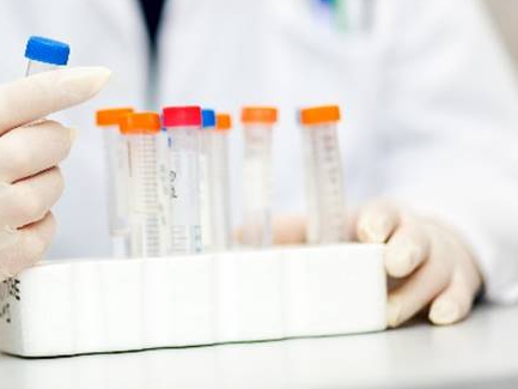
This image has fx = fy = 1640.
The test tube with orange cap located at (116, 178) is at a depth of 928 mm.
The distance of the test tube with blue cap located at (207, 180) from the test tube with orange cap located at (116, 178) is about 52 mm.
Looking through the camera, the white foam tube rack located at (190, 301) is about 858 mm away.
